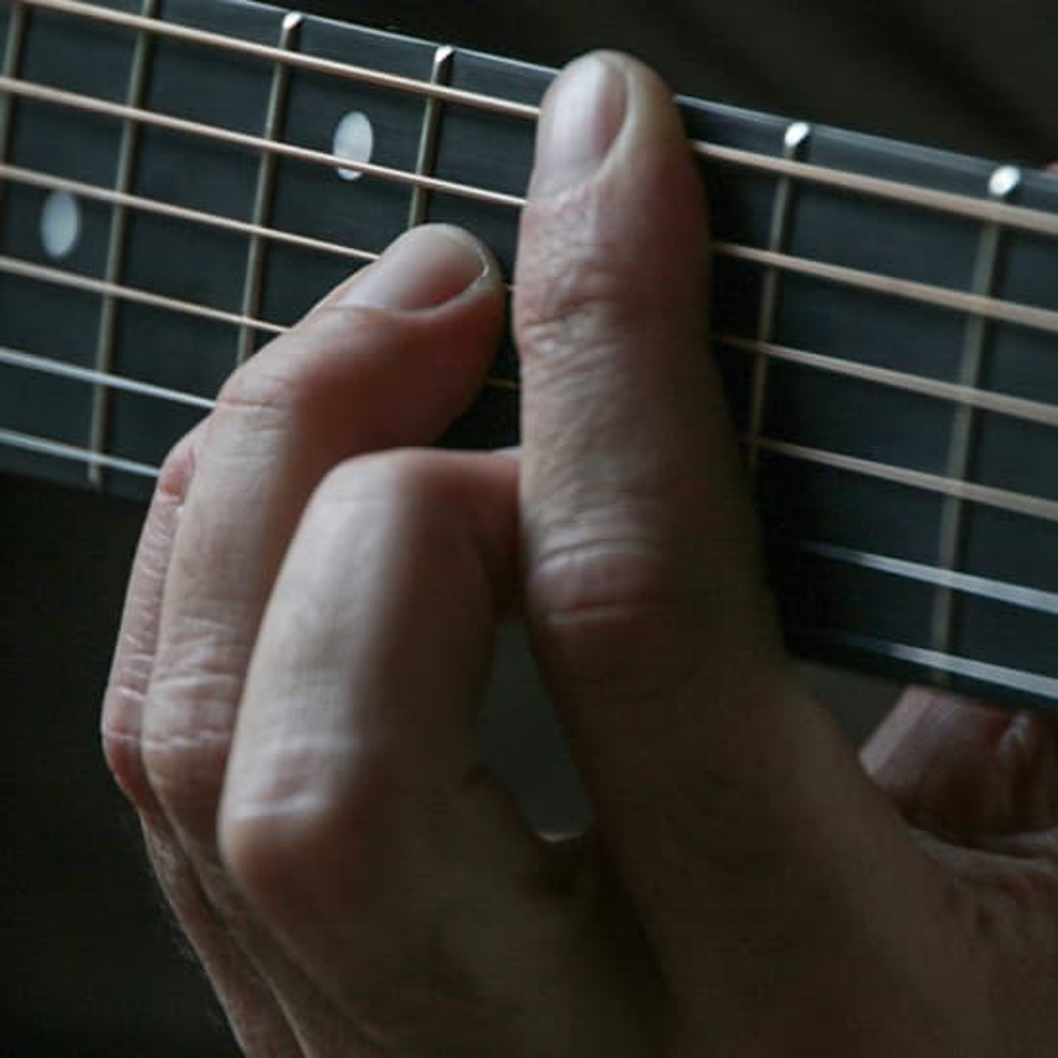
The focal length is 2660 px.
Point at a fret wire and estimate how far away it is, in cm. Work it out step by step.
Pixel: (966, 412)
Edge pixels: (935, 647), (1005, 166)
Span in pixels = sqrt((1005 - 935)^2 + (647 - 166)^2) = 486 px
Real span ≈ 4.5 cm
Depth = focal length * real span / span in pixels = 2660 * 4.5 / 486 = 24.6 cm
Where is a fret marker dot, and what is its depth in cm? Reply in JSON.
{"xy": [354, 141], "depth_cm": 27.2}
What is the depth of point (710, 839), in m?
0.243
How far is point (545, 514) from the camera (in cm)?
24.2
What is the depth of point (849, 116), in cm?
32.5
